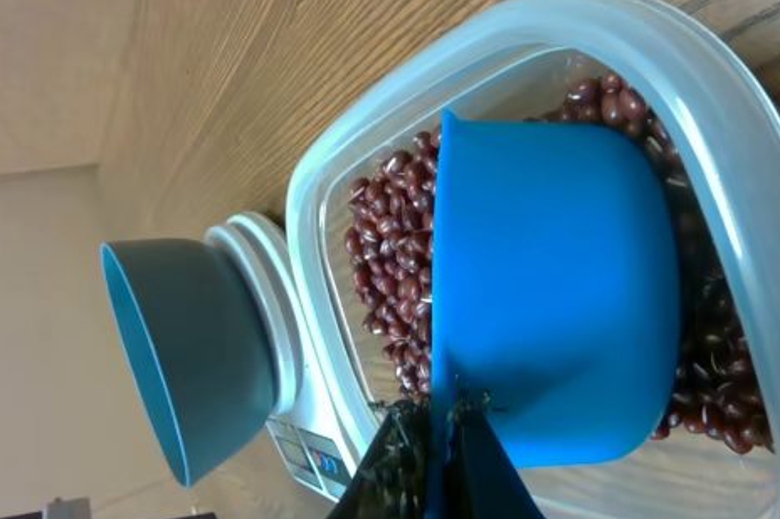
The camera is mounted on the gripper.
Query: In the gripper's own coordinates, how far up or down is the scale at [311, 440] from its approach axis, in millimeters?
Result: Down by 224 mm.
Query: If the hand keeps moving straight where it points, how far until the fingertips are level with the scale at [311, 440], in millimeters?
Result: ~216 mm.
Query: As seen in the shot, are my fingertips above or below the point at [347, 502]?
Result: Above.
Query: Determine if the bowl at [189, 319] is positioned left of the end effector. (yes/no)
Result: Yes.
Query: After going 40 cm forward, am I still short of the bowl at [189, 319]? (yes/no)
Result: No.
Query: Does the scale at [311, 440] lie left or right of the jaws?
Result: Left.
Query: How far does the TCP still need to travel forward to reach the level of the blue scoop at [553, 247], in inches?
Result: ~0.9 in.
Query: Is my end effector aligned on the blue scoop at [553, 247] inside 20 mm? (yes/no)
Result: No.
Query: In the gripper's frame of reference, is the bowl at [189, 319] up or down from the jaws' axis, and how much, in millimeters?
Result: Down by 101 mm.
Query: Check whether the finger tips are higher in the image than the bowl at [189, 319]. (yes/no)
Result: No.
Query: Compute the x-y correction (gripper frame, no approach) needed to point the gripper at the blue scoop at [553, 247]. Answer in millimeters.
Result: Right by 20 mm and up by 25 mm.
